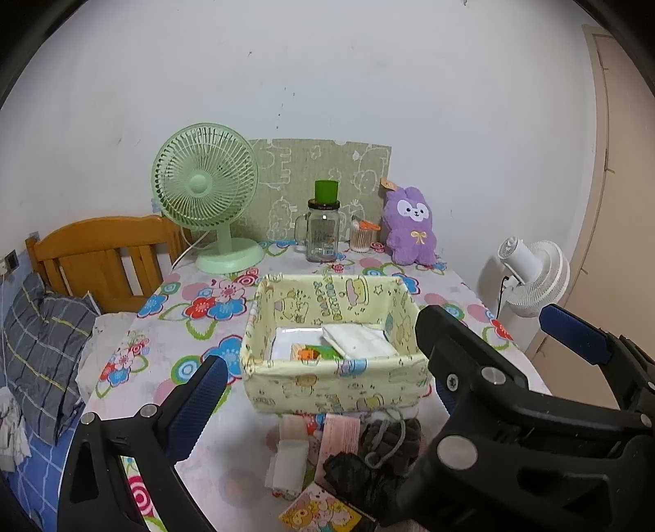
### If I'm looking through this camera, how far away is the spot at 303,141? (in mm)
Around 562 millimetres.

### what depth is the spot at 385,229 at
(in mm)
The spot at 385,229 sits about 693 millimetres away.

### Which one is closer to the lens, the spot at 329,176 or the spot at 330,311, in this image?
The spot at 330,311 is in front.

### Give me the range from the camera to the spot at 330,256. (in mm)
Around 577 millimetres.

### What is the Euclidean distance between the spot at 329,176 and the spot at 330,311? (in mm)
416 millimetres

